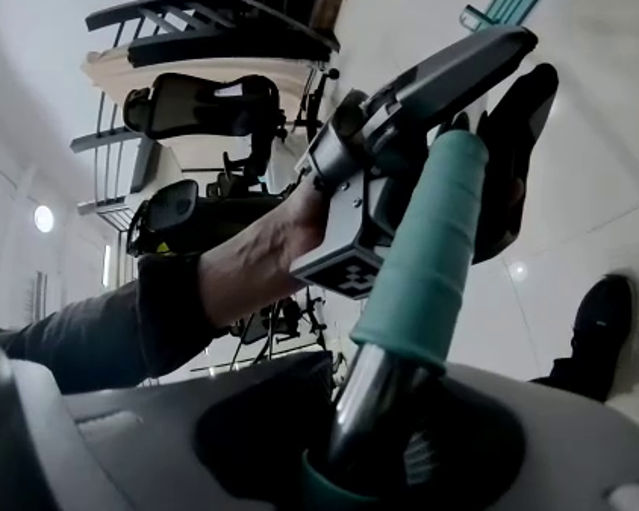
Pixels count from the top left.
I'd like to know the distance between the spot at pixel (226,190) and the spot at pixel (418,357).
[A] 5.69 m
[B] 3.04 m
[B] 3.04 m
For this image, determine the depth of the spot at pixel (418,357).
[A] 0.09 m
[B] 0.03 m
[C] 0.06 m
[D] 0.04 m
[C] 0.06 m
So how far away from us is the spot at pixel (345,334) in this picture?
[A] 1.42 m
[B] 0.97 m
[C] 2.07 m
[C] 2.07 m
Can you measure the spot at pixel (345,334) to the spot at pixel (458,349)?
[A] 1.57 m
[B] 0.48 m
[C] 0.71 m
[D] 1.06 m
[A] 1.57 m
